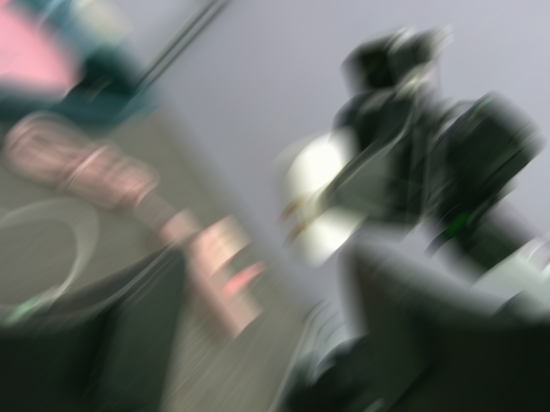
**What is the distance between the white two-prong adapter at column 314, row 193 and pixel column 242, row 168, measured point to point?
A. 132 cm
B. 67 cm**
B. 67 cm

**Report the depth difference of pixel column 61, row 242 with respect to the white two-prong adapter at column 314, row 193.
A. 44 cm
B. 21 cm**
B. 21 cm

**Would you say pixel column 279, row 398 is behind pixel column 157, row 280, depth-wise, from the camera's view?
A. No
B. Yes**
B. Yes

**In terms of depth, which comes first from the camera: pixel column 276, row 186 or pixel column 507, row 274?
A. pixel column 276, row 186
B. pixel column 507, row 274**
B. pixel column 507, row 274

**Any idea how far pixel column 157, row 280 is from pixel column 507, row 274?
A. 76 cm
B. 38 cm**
B. 38 cm

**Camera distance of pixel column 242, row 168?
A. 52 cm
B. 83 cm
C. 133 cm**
B. 83 cm

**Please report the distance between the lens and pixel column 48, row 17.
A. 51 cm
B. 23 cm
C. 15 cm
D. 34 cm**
A. 51 cm

